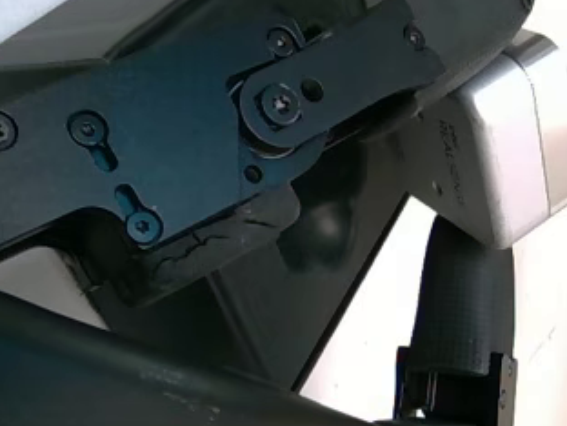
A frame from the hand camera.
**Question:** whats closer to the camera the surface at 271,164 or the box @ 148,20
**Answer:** the surface at 271,164

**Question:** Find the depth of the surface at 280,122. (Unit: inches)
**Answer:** 3.5 in

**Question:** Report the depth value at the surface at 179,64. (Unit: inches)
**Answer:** 3.3 in

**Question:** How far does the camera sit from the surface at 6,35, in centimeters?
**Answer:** 13.6 cm

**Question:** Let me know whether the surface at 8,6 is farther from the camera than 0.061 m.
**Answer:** yes

